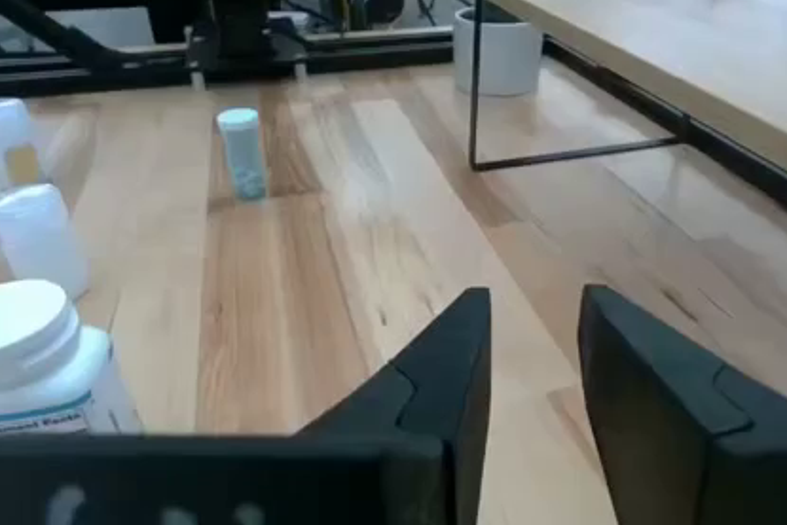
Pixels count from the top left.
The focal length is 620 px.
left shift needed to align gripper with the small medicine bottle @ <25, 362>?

Yes.

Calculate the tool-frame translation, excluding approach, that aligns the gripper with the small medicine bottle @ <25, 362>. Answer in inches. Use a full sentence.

It's 6.1 in left and 2.3 in down in the gripper's frame.

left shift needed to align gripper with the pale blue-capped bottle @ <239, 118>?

Yes.

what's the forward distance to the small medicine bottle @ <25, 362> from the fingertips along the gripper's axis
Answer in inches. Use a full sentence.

Depth-wise, along the approach, the small medicine bottle @ <25, 362> lies in front of the fingers by 2.7 in.

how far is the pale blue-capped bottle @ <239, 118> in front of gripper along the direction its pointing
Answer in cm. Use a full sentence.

Only counting the approach direction, the pale blue-capped bottle @ <239, 118> is forward of the fingertip plane by 31.2 cm.

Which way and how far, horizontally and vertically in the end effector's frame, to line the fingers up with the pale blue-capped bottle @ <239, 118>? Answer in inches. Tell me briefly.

Shift 6.8 in left and 1.2 in down.

